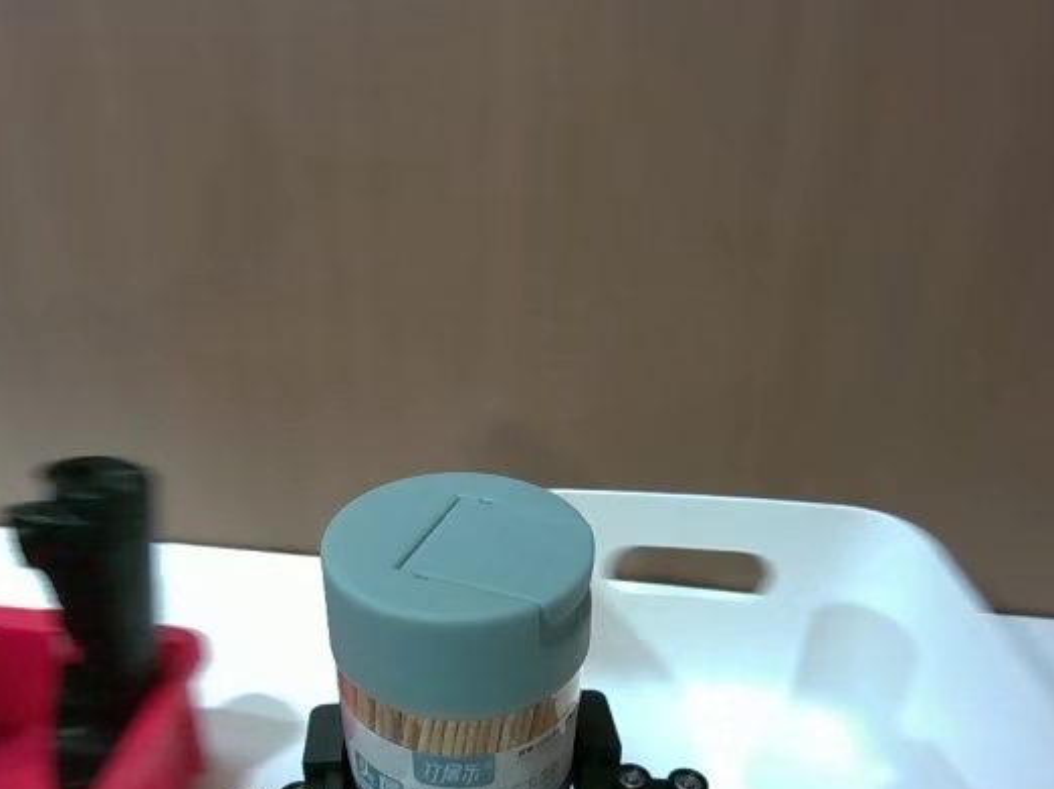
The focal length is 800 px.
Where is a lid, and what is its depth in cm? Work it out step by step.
Position in the image: (455, 570)
Opposite edges: (326, 595), (588, 595)
Size in pixels = 588 − 326 = 262 px
Physical size ≈ 4.0 cm
Distance = focal length × physical size / size in pixels = 800 × 4.0 / 262 = 12.2 cm
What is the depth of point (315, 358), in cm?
47.3
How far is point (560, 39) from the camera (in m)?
0.368
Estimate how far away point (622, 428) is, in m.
0.463
